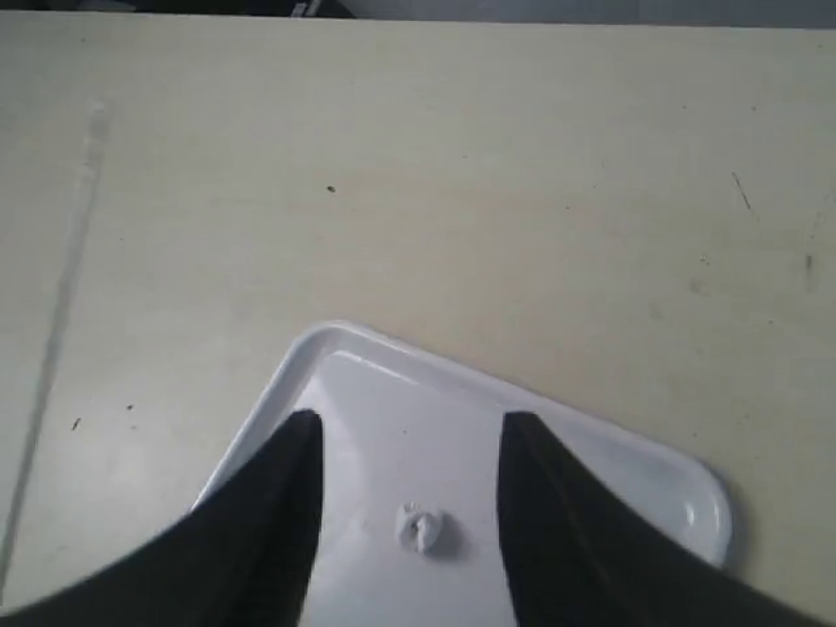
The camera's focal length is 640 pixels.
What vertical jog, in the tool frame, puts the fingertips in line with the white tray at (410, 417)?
down 12.7 cm

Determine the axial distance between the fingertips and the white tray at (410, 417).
around 21.6 cm

